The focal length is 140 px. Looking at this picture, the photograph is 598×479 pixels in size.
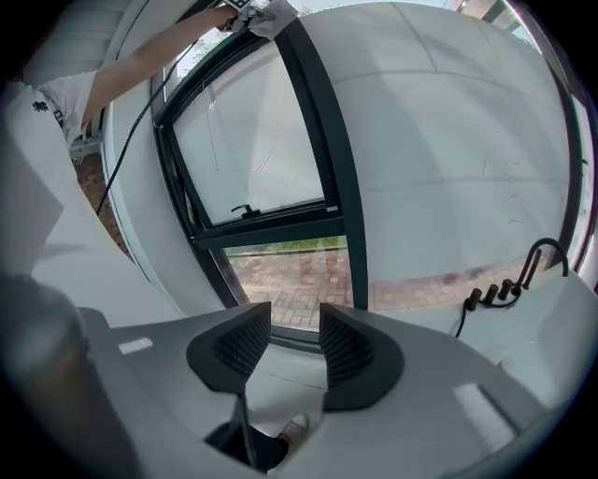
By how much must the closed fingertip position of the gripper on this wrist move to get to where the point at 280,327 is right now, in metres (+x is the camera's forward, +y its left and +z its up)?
(0.748, 0.103, -0.557)

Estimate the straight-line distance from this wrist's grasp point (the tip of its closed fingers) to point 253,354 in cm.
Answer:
4.5

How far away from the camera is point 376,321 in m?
0.064

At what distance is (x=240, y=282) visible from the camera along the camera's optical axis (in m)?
0.998

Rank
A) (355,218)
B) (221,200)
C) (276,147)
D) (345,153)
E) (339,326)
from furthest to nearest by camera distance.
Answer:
1. (221,200)
2. (276,147)
3. (355,218)
4. (345,153)
5. (339,326)

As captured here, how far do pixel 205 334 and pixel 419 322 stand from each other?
0.646m

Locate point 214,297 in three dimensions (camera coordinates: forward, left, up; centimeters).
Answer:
(79.5, 53.3, -39.1)

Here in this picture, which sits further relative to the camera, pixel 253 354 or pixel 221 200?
pixel 221 200

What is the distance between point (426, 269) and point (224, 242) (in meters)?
0.842

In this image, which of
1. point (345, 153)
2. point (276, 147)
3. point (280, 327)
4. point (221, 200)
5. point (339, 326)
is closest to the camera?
point (339, 326)

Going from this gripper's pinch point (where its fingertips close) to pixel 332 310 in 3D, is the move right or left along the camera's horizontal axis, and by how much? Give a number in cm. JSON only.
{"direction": "right", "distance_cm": 3.0}

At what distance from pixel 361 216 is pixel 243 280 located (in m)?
0.946

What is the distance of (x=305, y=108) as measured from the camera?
11.27 inches

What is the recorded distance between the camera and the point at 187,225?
0.655m

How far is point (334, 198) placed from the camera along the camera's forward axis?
1.206 ft

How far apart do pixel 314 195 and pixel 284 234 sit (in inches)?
7.42

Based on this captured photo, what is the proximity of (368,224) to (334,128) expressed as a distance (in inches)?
11.70

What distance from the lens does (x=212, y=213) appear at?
2.392 ft

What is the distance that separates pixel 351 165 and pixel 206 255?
874 mm

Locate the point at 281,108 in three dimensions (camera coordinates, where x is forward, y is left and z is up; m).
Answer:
(0.406, 0.056, 0.469)

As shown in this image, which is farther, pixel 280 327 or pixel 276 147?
pixel 280 327

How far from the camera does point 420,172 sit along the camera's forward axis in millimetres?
314

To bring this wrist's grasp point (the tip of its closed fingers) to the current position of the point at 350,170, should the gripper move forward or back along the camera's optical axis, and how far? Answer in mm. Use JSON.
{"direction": "forward", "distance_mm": 209}

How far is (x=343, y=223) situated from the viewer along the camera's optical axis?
397mm

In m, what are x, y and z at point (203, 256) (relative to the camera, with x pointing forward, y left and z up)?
(0.753, 0.563, -0.117)

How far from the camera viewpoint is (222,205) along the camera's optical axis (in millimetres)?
678

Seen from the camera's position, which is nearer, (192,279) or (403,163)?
(403,163)
